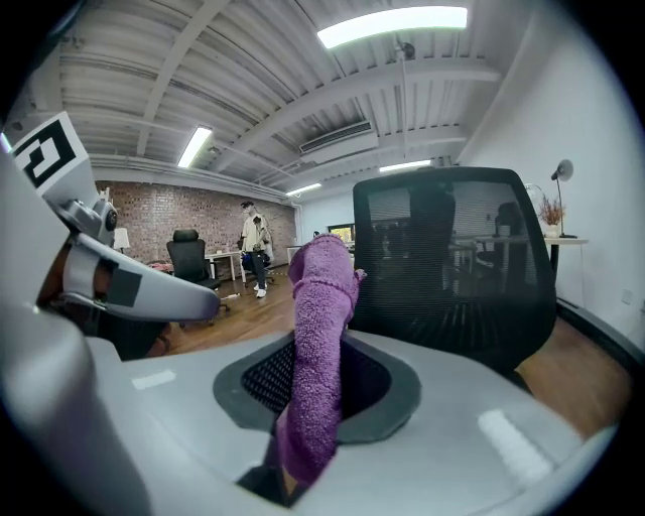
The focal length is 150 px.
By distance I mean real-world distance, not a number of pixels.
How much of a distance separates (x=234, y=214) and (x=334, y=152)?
3.002 m

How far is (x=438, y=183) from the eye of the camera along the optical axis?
29.9 centimetres

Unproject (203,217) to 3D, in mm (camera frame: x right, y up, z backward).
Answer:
(-2738, 875, -3071)

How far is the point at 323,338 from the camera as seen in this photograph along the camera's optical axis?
74mm

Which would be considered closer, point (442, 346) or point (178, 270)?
point (442, 346)

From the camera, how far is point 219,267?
3.419 meters

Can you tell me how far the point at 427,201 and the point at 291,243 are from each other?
18.975 feet

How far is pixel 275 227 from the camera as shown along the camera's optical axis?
205.28 inches

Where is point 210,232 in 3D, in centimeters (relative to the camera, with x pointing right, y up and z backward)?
(-263.2, 52.8, -324.2)

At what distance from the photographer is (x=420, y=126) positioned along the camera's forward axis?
2.186m

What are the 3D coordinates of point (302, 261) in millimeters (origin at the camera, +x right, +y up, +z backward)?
(-12, -6, -115)

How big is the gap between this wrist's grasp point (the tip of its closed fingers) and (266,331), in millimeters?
1498

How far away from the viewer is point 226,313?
1.721m

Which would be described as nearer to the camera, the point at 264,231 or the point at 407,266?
the point at 407,266

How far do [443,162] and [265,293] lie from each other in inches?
219.98

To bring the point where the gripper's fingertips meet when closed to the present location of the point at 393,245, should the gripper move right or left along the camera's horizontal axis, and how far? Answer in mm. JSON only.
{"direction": "right", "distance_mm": 168}

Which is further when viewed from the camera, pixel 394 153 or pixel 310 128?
pixel 394 153

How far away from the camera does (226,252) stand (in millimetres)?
3561

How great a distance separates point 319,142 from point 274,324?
302.0cm

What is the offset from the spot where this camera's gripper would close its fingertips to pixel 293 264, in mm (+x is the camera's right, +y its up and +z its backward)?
(-14, 44, -19)

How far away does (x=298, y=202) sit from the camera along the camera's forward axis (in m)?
5.477

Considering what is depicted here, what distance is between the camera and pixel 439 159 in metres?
3.269

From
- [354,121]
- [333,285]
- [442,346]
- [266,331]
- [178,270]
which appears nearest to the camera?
[333,285]

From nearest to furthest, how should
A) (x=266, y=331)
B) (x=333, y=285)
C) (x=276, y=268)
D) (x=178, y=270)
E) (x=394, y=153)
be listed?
1. (x=333, y=285)
2. (x=266, y=331)
3. (x=178, y=270)
4. (x=394, y=153)
5. (x=276, y=268)

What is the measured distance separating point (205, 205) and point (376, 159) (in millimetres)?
4589

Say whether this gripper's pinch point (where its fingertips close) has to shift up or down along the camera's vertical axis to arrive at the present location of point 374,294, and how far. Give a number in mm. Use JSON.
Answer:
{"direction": "down", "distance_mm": 29}

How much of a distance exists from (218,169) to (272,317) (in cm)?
337.9
